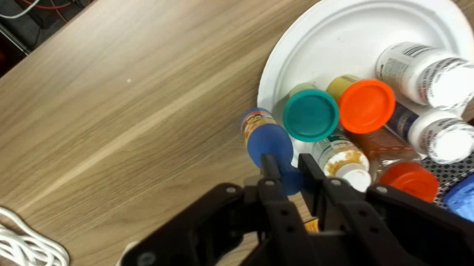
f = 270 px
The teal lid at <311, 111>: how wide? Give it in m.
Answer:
0.050 meters
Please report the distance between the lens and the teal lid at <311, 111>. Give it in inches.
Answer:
9.9 inches
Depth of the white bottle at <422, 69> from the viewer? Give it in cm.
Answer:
21.8 centimeters
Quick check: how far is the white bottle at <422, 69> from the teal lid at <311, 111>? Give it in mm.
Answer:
91 millimeters
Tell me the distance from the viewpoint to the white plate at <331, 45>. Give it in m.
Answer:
0.275 meters
